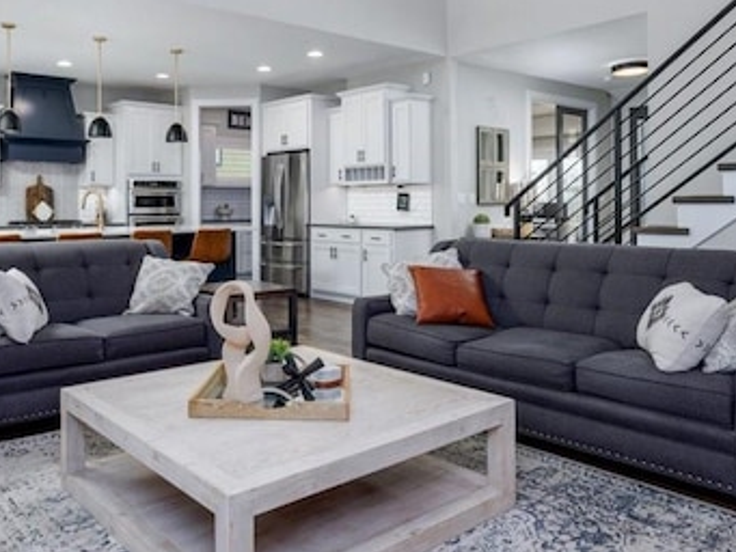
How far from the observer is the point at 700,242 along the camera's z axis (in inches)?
170

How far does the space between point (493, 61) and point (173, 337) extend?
4.91 metres

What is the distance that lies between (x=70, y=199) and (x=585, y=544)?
7421 mm

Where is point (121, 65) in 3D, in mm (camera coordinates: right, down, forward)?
(-2713, -2315, 7120)

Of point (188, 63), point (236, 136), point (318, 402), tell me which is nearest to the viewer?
point (318, 402)

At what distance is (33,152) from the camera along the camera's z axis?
741 cm

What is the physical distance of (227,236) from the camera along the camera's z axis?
7073mm

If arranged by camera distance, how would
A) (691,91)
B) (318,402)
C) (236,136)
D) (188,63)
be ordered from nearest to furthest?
(318,402)
(691,91)
(188,63)
(236,136)

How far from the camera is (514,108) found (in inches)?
311

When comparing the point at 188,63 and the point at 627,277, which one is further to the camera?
the point at 188,63

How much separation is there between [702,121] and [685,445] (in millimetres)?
3387

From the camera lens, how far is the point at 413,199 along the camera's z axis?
7609mm

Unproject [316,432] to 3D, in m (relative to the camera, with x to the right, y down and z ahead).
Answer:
(-0.17, 0.48, 2.19)

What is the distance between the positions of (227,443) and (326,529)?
0.47 m

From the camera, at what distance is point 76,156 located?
7.81 metres

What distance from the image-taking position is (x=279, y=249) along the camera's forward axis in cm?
825

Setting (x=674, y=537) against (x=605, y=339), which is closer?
(x=674, y=537)

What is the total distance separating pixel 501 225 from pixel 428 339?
4592mm

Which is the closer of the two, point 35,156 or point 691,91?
point 691,91

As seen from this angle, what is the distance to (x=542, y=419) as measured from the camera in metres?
3.17

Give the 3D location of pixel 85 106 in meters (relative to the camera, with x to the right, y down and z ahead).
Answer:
(-3.59, -2.15, 8.21)

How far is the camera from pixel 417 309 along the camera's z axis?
385cm

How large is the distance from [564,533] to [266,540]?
1.01 meters
